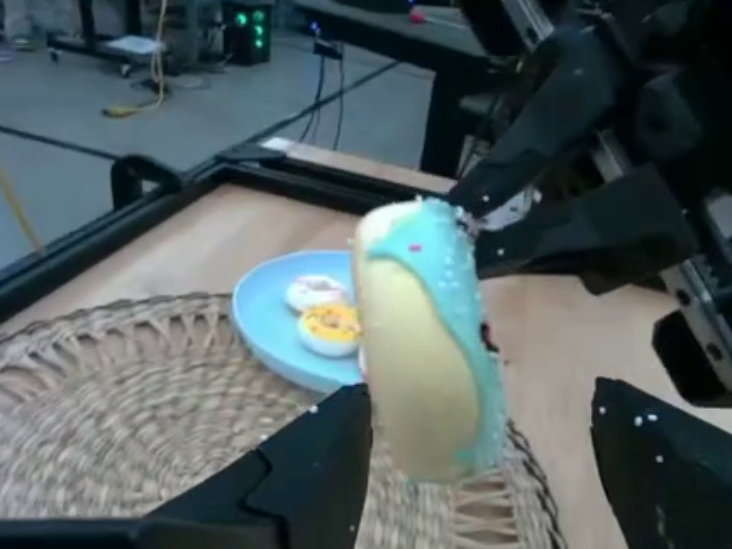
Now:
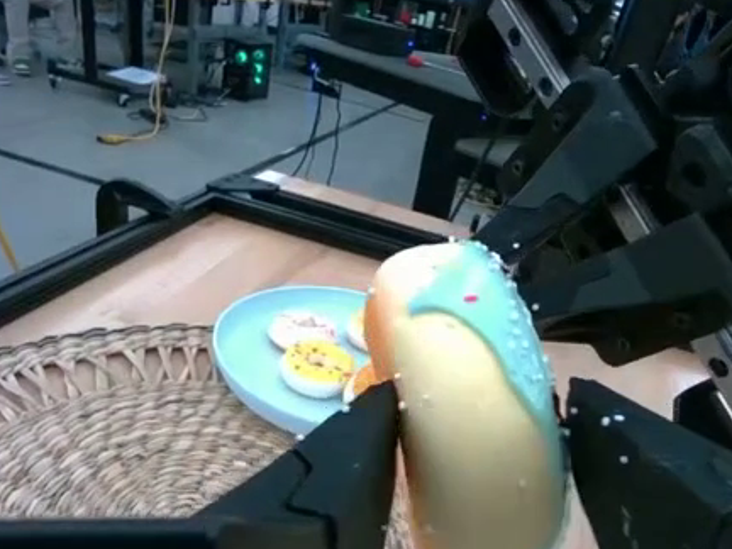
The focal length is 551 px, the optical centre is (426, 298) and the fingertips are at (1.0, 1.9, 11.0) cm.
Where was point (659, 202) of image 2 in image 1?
[631, 148]
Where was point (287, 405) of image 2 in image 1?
[305, 365]
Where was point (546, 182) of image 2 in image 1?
[517, 138]
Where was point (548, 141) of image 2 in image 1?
[523, 99]
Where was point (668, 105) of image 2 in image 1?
[642, 53]
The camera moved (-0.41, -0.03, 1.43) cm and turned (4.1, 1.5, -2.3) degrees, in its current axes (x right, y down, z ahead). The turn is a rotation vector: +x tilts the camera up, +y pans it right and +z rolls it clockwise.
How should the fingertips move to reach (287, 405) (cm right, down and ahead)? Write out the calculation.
In image 1: (305, 365)
Lens distortion: small
With the camera's turn undone = (305, 365) rotated by (-4.1, -1.5, 2.3) degrees = (285, 401)
Disparity in y = 401 - 405 = -4 px, too small to triangulate
Estimated depth ~ 32.7 cm
Right of the camera = (x - centre x) * depth / focal length = (287 - 426) * 32.7 / 551 = -8.2 cm
Down from the camera = (y - centre y) * depth / focal length = (405 - 298) * 32.7 / 551 = 6.4 cm
Offset = (right, down, depth) - fingertips = (-8.2, 6.4, 32.7) - (1.0, 1.9, 11.0) = (-9.2, 4.5, 21.7) cm
Would closing now pinch that exact spot? no
